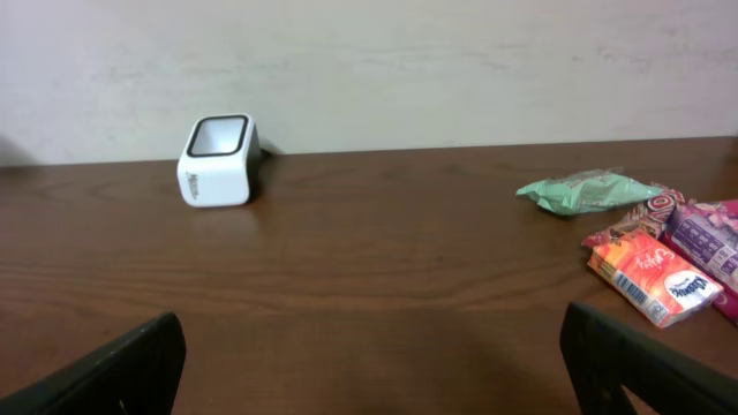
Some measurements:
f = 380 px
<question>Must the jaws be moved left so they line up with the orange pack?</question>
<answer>no</answer>
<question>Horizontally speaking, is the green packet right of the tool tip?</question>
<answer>yes</answer>
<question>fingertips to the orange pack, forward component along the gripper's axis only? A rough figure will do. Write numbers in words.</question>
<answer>one hundred sixty-seven millimetres</answer>
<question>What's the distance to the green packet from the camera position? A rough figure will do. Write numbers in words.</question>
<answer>four hundred two millimetres</answer>
